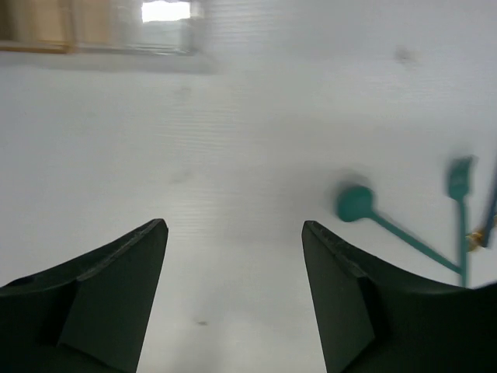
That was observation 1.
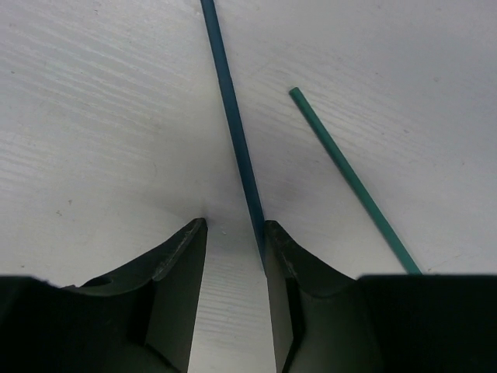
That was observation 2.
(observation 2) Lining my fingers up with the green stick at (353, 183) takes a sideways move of 6.0 cm to the right.
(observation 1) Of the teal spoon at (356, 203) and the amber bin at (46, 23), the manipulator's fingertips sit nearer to the teal spoon.
